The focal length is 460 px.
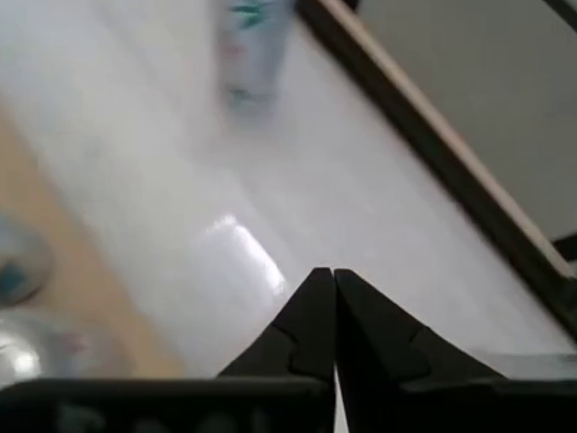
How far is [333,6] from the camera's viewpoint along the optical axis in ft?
1.403

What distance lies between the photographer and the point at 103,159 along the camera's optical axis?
1.242 ft

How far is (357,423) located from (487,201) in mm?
352

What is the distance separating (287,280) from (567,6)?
4.968 ft

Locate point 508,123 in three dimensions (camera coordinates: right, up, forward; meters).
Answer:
(0.603, 0.256, 1.237)

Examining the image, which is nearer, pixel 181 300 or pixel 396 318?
pixel 396 318

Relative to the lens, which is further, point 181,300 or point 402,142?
point 402,142

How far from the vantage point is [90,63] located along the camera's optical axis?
0.403 metres

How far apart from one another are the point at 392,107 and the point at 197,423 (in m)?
0.407

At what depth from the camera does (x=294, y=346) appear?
6.8 centimetres

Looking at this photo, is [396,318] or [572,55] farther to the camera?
[572,55]

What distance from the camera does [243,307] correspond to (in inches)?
14.00

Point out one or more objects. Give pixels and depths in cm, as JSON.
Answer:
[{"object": "loose can", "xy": [254, 26], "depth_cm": 30.4}]

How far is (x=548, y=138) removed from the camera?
1233mm

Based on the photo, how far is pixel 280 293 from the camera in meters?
0.363

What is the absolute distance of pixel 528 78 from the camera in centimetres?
129.2

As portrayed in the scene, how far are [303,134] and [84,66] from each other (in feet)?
0.674

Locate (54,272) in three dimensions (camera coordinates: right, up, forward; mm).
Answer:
(-161, -38, 310)
